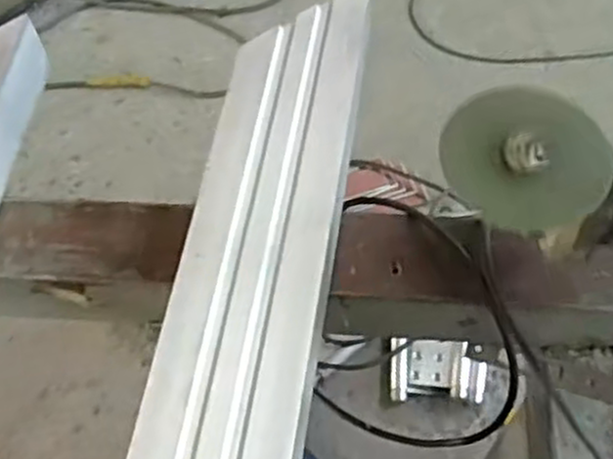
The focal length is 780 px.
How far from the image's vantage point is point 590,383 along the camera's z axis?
647 mm

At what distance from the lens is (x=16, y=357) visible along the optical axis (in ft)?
3.388

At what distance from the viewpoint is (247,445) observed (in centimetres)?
47.9

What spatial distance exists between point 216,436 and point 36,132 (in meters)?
0.905

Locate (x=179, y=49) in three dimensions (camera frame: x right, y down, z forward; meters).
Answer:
(-0.224, -0.317, 1.363)

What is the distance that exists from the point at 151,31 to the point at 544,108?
3.310 feet

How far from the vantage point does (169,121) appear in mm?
1274

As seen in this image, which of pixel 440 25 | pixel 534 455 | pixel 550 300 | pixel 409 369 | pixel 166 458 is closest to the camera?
pixel 166 458

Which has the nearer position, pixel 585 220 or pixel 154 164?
pixel 585 220

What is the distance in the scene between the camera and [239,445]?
18.89 inches

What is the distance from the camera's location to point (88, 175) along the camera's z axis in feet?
3.969

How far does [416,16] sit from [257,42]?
80.7cm

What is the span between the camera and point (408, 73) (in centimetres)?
136.2

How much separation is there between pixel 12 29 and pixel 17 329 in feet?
1.637

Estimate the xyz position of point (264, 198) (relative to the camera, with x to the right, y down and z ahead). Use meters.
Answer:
(-0.031, -0.023, 0.578)

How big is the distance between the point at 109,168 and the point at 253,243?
0.726 metres

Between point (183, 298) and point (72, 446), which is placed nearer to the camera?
point (183, 298)

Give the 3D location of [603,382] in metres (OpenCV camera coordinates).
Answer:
(0.245, 0.126, 0.648)

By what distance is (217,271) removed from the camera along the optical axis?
54.3cm

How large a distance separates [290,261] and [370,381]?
0.504m

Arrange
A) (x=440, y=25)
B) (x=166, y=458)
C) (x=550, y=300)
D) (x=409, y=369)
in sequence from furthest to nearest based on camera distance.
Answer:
1. (x=440, y=25)
2. (x=409, y=369)
3. (x=550, y=300)
4. (x=166, y=458)

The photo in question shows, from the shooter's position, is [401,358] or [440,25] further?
[440,25]

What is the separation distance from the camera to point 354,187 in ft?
3.802
